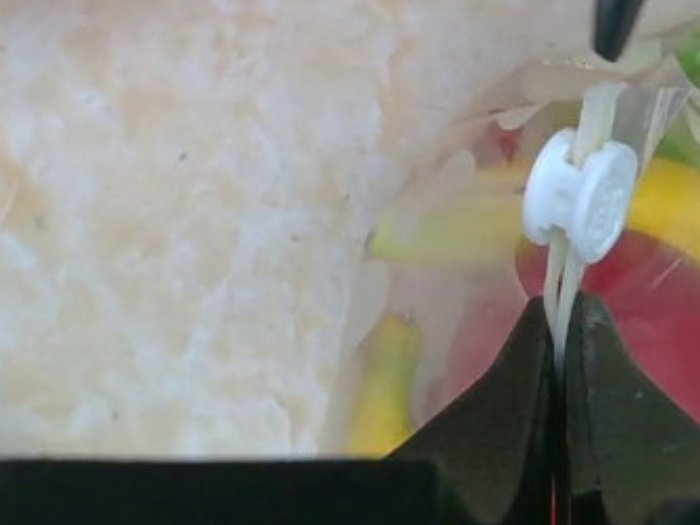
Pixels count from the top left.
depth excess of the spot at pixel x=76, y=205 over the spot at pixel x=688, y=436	38.9 centimeters
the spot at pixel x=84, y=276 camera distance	47.6 centimeters
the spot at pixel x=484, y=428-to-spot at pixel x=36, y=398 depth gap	40.3 centimeters
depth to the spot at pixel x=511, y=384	10.3 centimeters
